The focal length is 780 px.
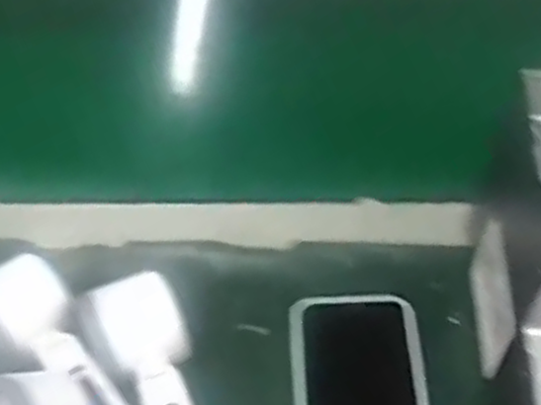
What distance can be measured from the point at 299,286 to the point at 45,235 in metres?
0.181

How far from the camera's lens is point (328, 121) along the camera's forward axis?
0.836m

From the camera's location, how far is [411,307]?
49.2 cm

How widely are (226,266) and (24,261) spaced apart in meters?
0.129

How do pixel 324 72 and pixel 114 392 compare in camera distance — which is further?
pixel 324 72

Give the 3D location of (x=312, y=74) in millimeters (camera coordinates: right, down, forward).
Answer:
(42, -131, 818)

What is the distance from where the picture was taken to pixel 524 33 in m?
0.749

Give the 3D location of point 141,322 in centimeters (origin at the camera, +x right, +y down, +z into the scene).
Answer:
(-7.4, 6.9, 44.5)

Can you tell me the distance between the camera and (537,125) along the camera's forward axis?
1.340 ft

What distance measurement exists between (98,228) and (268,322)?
0.459ft

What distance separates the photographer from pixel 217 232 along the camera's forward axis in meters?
0.539

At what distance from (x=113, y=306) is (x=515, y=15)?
0.495 meters

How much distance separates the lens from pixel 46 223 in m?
0.548

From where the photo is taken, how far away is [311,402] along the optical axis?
45.4cm

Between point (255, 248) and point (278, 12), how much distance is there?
1.156 feet

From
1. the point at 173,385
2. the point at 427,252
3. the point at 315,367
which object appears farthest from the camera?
the point at 427,252

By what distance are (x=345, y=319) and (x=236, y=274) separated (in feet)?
0.255

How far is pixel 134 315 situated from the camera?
0.445m

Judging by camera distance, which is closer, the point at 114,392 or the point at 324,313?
the point at 114,392

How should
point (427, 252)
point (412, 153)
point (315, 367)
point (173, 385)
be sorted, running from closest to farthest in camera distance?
point (173, 385) → point (315, 367) → point (427, 252) → point (412, 153)

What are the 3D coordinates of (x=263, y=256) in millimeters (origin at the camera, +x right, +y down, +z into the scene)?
(-5, 36, 521)

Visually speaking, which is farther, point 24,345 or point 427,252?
point 427,252

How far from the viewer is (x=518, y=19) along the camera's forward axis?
2.455 ft
